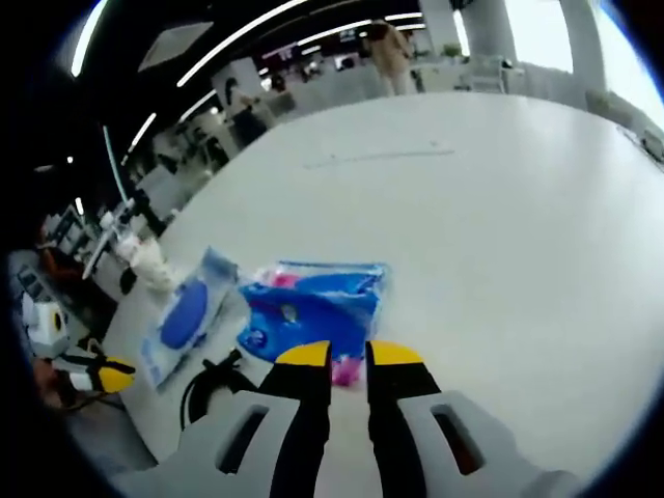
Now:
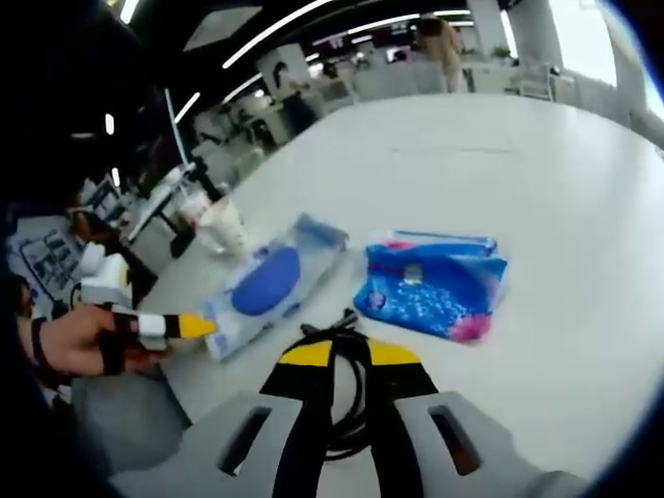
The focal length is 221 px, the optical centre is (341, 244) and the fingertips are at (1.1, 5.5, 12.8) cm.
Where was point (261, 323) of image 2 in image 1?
[179, 355]
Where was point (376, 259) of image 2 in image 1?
[253, 298]
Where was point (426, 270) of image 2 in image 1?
[299, 308]
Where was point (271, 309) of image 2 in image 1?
[186, 342]
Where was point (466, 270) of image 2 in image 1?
[336, 307]
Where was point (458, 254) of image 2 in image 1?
[330, 291]
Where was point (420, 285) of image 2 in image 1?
[295, 324]
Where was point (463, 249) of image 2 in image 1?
[343, 281]
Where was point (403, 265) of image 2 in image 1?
[278, 303]
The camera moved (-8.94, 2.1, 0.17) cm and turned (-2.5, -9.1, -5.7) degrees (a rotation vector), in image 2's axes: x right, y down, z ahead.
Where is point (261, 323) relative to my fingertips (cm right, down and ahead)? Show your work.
Match in image 1: (179, 355)
Lens distortion: too large to triangulate
Depth by eye ≈ 22.3 cm
Right of the camera ≈ -8.9 cm
Down from the camera ≈ 8.7 cm
From the fingertips = (right, down, depth) - fingertips = (-8.9, 8.7, 22.3) - (1.1, 5.5, 12.8) = (-10.0, 3.2, 9.5) cm
Is that point where the fingertips would close? no
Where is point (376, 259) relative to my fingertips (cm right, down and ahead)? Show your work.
Match in image 1: (253, 298)
Lens distortion: too large to triangulate
Depth by eye ≈ 20.6 cm
Right of the camera = (x - centre x) · depth / focal length = (376 - 341) · 20.6 / 221 = 3.3 cm
Down from the camera = (y - centre y) · depth / focal length = (259 - 244) · 20.6 / 221 = 1.4 cm
From the fingertips = (right, down, depth) - fingertips = (3.3, 1.4, 20.6) - (1.1, 5.5, 12.8) = (2.2, -4.1, 7.8) cm
Is that point where the fingertips would close? no
